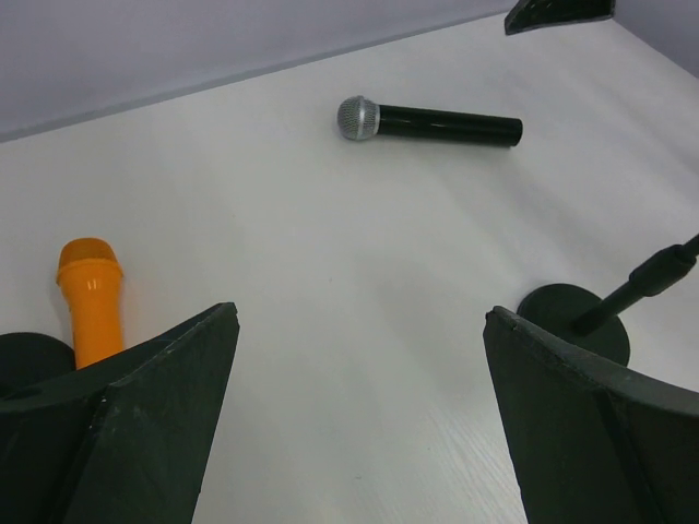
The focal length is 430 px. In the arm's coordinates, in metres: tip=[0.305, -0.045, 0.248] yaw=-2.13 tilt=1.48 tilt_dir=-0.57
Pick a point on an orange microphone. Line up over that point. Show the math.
Orange microphone: pixel (89, 277)
Going straight down, the gripper lands at: (334, 450)
Error right in the image ≈ -0.207 m
Error up in the image ≈ 0.118 m
Image right, in the arm's axes = (cos(yaw), sin(yaw)) = (cos(-2.13), sin(-2.13)) = (-0.531, -0.848)
Image up, in the arm's axes = (-sin(yaw), cos(yaw)) = (0.848, -0.531)
Move = error right · image right + error up · image up = -0.207 · (-0.531, -0.848) + 0.118 · (0.848, -0.531) = (0.210, 0.113) m
Goal = tip + move = (0.305, -0.045) + (0.210, 0.113) = (0.515, 0.068) m
Length of the move = √(0.210² + 0.113²) = 0.238 m
Lined up before the move (within 0.02 m)? 0.238 ≥ 0.02, so no
